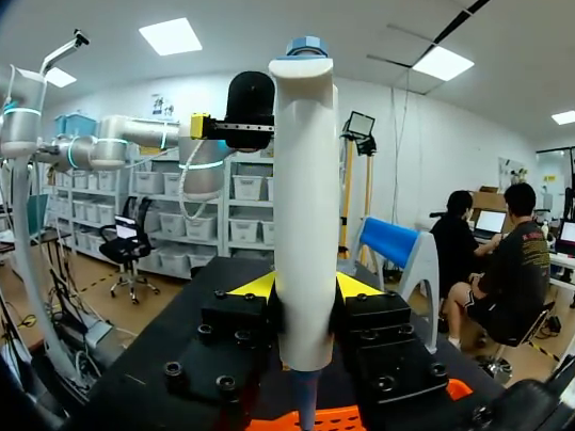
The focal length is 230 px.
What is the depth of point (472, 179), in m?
2.987
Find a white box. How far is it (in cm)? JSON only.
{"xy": [246, 186], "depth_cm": 210.8}
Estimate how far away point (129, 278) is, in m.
1.579
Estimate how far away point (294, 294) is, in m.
0.078
